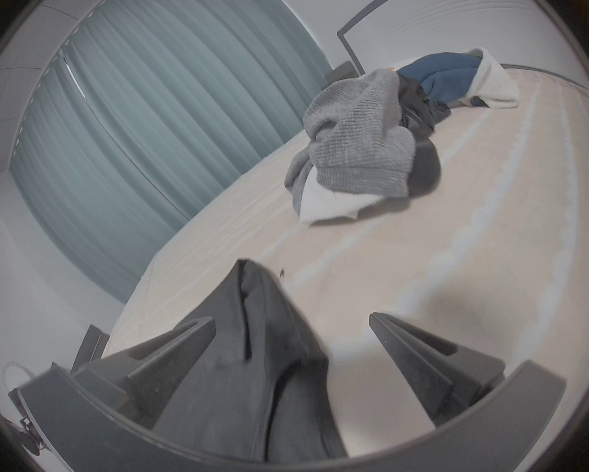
Q: What distance is pixel (170,101) from the camera at?
A: 0.814 m.
Q: What distance is pixel (385,352) from the camera at?
A: 0.080 m.
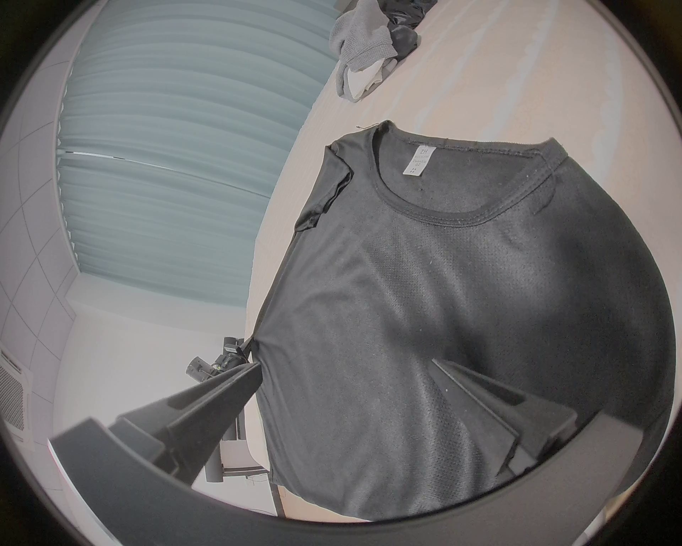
Q: What distance is pixel (410,365) from the camera at?
A: 0.108 m.
Q: What distance is pixel (458,201) from the camera at?
A: 0.103 m.
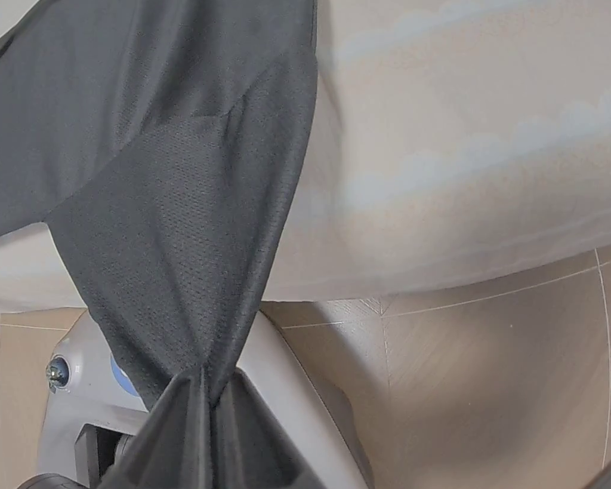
Q: What distance is pixel (82,202) from the camera at?
A: 0.149 m.
Q: What distance is pixel (464,31) from the camera at?
A: 0.139 m.
